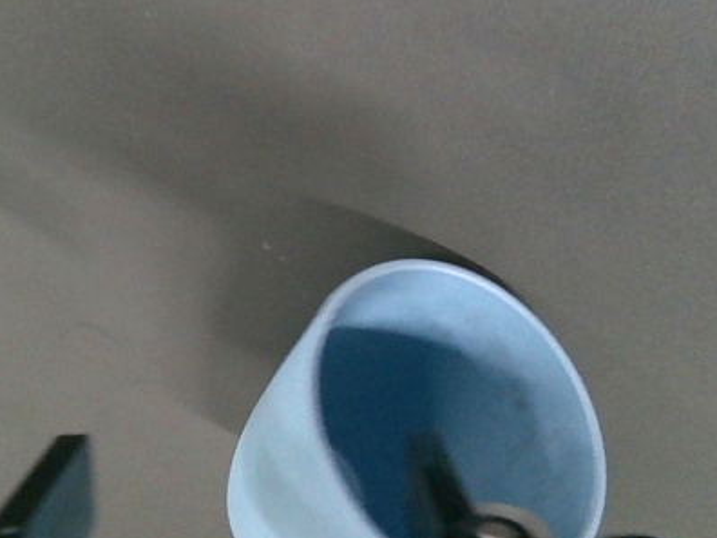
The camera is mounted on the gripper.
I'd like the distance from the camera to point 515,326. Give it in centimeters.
about 18.3cm
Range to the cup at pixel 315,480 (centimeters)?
about 14.1cm
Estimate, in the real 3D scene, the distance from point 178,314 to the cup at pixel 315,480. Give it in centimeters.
about 10.3cm
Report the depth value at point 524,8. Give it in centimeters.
about 14.3cm
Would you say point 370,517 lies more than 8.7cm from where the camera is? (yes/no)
yes
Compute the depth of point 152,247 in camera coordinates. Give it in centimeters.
about 20.9cm
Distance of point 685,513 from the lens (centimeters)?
about 23.8cm
